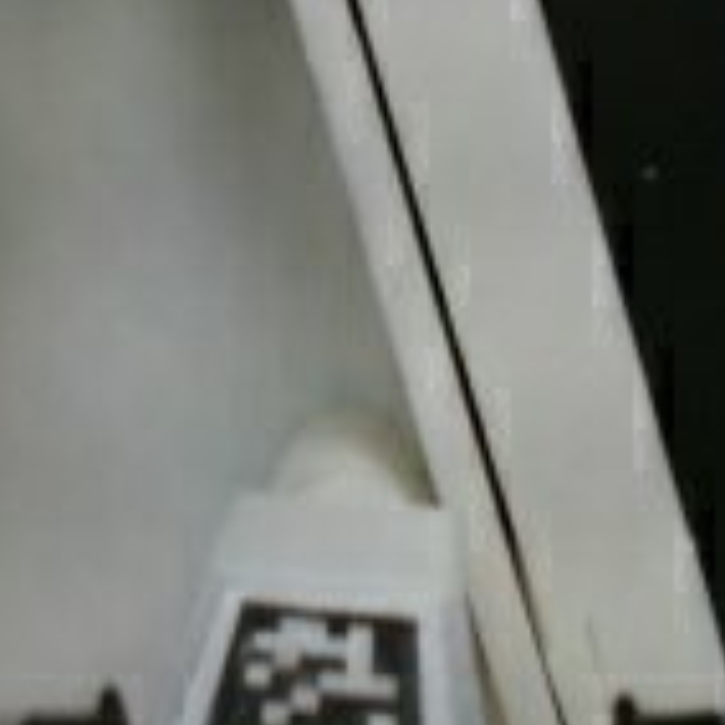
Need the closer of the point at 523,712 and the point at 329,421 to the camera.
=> point at 523,712
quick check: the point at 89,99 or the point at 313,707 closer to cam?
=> point at 313,707
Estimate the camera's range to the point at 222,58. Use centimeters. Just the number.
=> 13.2
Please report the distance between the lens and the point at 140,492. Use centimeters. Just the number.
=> 14.0
